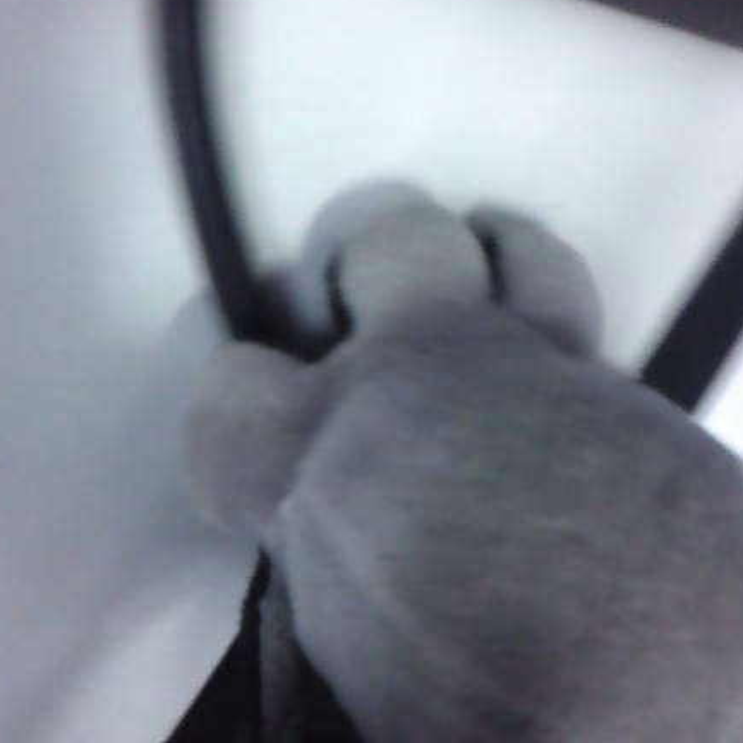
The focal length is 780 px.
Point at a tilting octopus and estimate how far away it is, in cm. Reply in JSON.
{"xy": [513, 520], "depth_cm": 7.1}
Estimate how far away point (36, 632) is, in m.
0.113
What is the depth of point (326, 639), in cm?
7.4
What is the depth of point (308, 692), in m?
0.083
